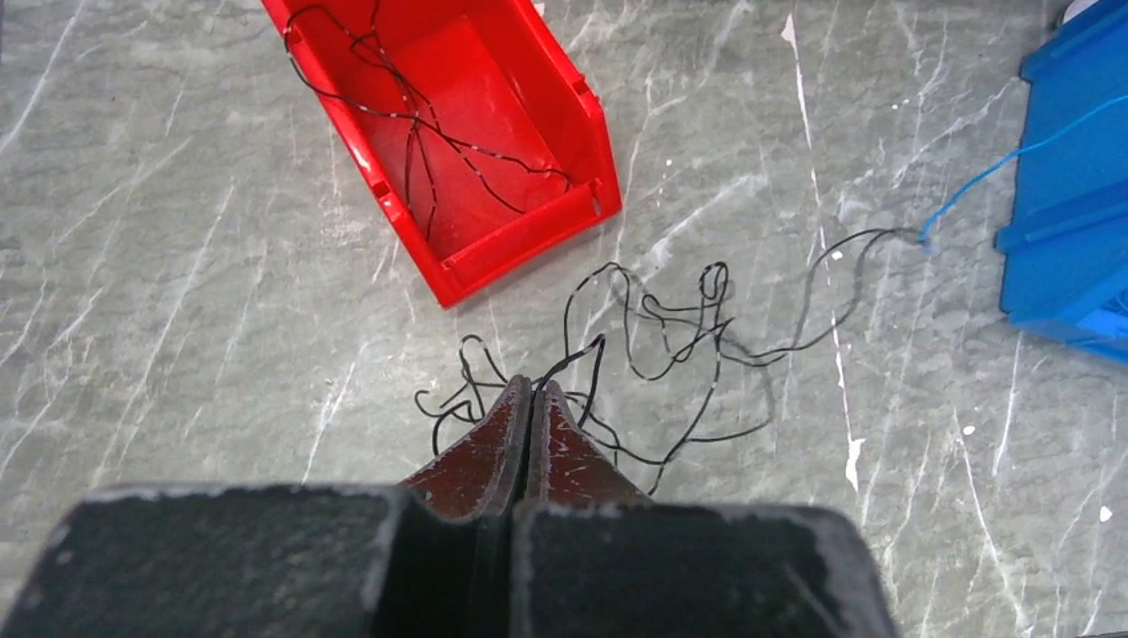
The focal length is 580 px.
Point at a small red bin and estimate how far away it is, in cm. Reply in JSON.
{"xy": [475, 52], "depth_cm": 36.9}
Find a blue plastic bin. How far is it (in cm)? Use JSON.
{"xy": [1063, 242], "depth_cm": 34.6}
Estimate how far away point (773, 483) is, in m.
0.35
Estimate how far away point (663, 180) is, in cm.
37.4
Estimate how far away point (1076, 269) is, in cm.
33.2
